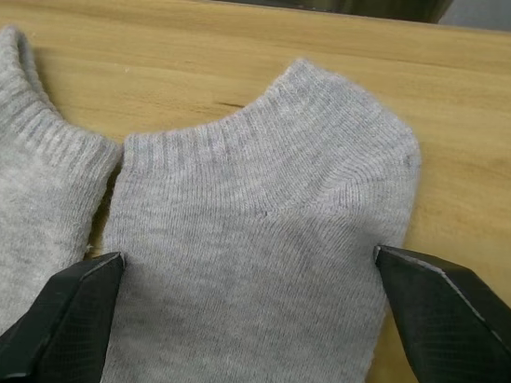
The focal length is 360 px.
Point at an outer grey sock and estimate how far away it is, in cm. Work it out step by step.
Pixel: (250, 216)
Endpoints: (105, 244), (376, 272)
Apparent size = √((376 - 105)² + (272 - 244)²) = 272 px
Physical size ≈ 7.4 cm
Depth = focal length · physical size / apparent size = 360 · 7.4 / 272 = 9.8 cm
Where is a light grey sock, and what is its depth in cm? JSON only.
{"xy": [15, 177], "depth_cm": 11.0}
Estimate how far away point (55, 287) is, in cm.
7.2
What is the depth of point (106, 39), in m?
0.14
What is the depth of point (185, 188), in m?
0.11
